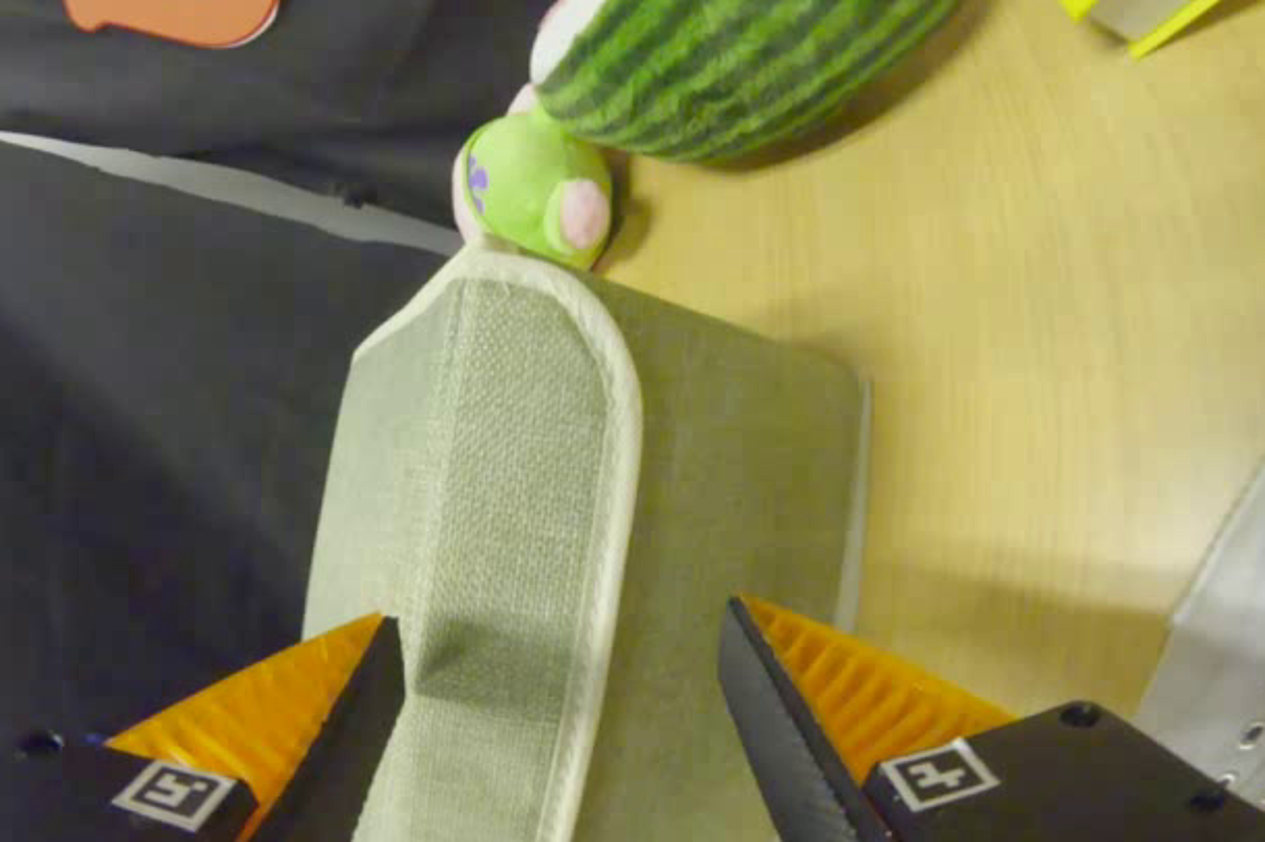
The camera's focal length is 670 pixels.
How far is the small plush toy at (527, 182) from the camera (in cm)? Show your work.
True span: about 12.2 cm
Opposite edges: (457, 163), (617, 206)
Span in pixels = sqrt((617 - 457)^2 + (206 - 163)^2) = 166 px
Depth = focal length * true span / span in pixels = 670 * 12.2 / 166 = 49.2 cm
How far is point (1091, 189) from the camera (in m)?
0.17
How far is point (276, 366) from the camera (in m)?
0.92
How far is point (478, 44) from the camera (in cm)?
64.9
